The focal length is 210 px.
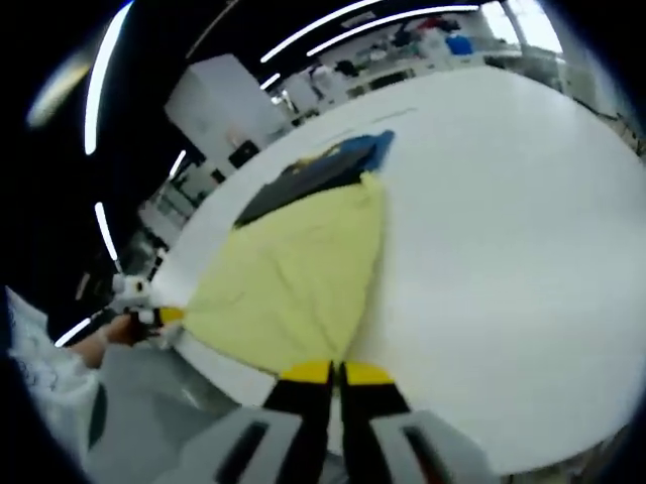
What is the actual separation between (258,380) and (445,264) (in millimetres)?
195

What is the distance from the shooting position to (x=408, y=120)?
327 millimetres

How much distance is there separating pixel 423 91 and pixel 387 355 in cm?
67.7

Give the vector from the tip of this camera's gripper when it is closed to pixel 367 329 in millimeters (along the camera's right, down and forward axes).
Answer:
(14, -6, 17)

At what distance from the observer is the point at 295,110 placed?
2149 millimetres

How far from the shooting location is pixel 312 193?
312 millimetres

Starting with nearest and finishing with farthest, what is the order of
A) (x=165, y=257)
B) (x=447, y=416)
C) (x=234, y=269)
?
(x=447, y=416), (x=234, y=269), (x=165, y=257)

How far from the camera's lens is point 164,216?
4510 mm

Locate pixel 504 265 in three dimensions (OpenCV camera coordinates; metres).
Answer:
(0.115, 0.003, 0.107)

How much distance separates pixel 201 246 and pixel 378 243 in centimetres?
60.6

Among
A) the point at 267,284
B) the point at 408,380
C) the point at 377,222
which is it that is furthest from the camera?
the point at 267,284

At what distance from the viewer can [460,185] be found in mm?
162

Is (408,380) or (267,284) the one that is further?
(267,284)

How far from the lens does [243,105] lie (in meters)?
2.158

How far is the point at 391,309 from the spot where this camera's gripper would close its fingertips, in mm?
40

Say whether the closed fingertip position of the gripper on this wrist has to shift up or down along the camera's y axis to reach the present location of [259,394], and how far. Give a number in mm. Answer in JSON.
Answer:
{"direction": "down", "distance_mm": 73}

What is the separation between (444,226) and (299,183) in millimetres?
277

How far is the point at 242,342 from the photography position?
214 millimetres

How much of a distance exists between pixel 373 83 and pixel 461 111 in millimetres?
2984

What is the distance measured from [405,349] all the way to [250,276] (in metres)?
0.221

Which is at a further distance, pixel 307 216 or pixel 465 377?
pixel 307 216

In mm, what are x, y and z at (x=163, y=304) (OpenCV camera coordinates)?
(-623, 160, 585)

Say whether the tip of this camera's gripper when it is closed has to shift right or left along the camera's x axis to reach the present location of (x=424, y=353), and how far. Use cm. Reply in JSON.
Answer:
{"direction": "right", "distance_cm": 4.6}

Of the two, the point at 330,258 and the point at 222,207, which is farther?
the point at 222,207

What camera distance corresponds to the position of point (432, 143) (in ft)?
0.760

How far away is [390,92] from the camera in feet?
1.925

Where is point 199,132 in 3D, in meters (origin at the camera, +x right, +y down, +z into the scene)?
(-1.997, -1.926, 2.282)
